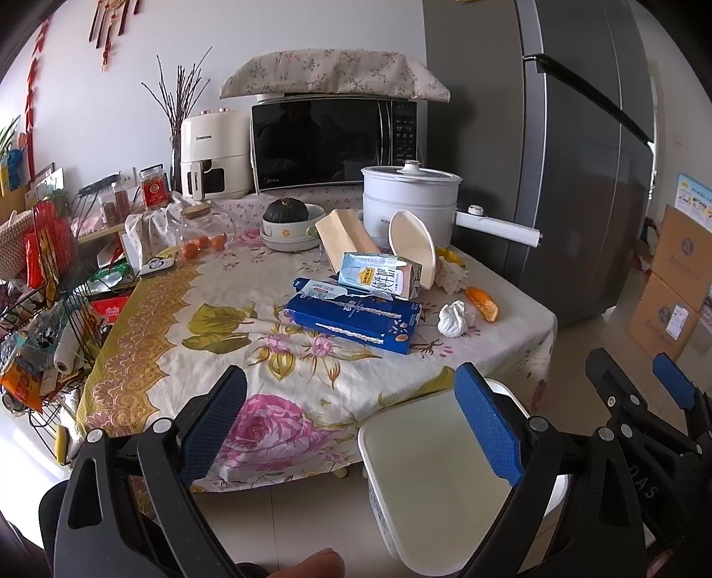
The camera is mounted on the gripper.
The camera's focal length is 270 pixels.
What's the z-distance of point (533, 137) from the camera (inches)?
Roughly 17.0 inches.
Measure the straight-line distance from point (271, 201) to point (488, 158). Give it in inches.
Roughly 24.3 inches.
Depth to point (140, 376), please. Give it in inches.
Roughly 11.2 inches.
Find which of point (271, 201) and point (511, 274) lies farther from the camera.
Point (271, 201).
